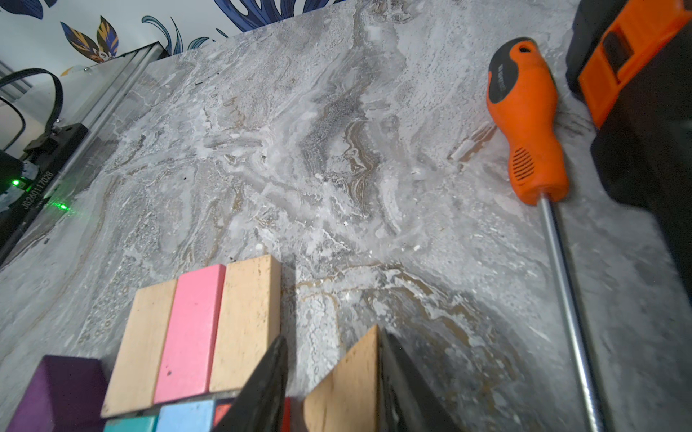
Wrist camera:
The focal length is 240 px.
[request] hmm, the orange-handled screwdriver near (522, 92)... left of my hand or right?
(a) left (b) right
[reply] b
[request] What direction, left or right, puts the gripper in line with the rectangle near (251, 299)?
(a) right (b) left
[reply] b
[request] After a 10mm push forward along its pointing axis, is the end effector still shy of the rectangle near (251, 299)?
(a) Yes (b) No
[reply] a
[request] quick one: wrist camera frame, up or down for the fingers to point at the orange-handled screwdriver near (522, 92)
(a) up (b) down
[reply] a
